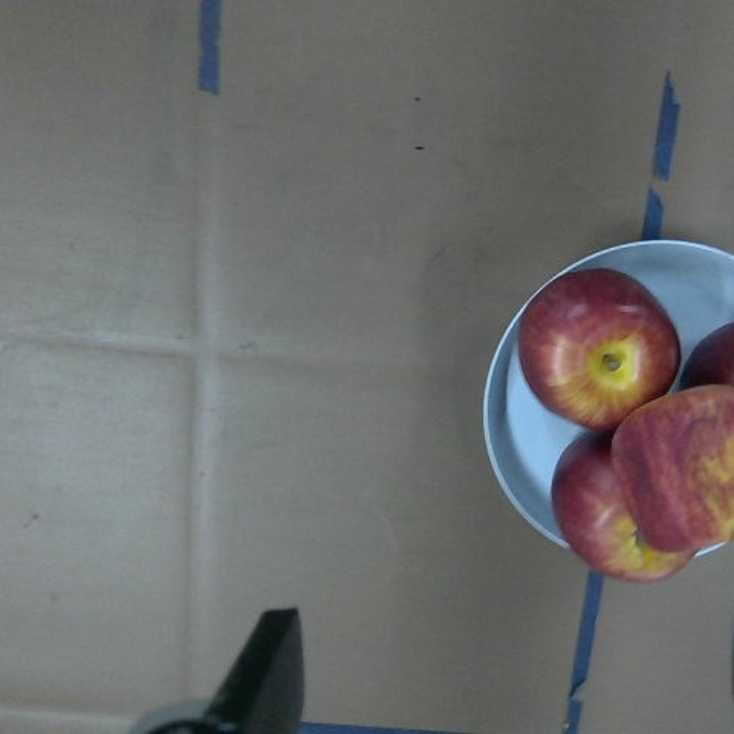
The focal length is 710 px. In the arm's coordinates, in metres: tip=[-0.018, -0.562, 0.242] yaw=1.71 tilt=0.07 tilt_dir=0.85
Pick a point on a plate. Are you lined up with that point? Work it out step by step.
Plate: pixel (708, 289)
Going straight down, the gripper lands at: (467, 406)
Offset right in the picture ≈ 0.131 m
Offset up in the picture ≈ 0.061 m
Picture right, in the arm's axes = (cos(yaw), sin(yaw)) = (cos(1.71), sin(1.71)) = (-0.139, 0.990)
Picture up, in the arm's axes = (-sin(yaw), cos(yaw)) = (-0.990, -0.139)
Move = offset right × picture right + offset up × picture up = 0.131 × (-0.139, 0.990) + 0.061 × (-0.990, -0.139) = (-0.079, 0.121) m
New position = tip + move = (-0.018, -0.562) + (-0.079, 0.121) = (-0.097, -0.441) m
Distance to move = √((-0.079)² + 0.121²) = 0.145 m
Lined up (within 0.02 m)? 0.145 ≥ 0.02, so no
